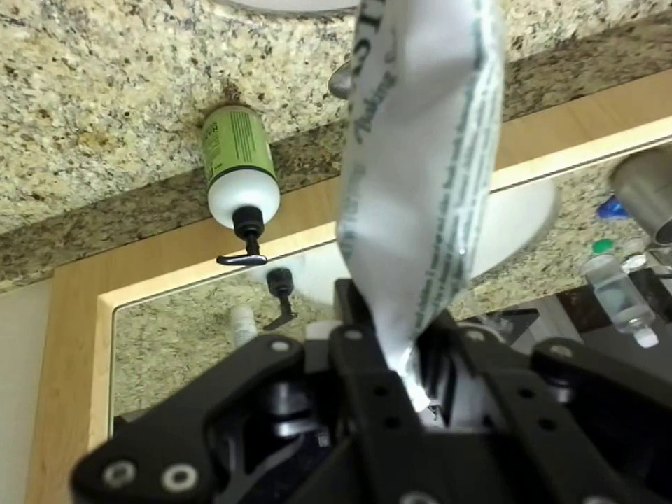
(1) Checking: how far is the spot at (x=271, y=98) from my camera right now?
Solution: It's about 53.0 cm away.
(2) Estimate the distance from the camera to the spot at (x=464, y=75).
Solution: I'd say 10.3 cm.
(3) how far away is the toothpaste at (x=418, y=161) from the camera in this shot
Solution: About 11.6 cm from the camera.
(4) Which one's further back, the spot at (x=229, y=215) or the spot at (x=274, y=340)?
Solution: Farther: the spot at (x=229, y=215)
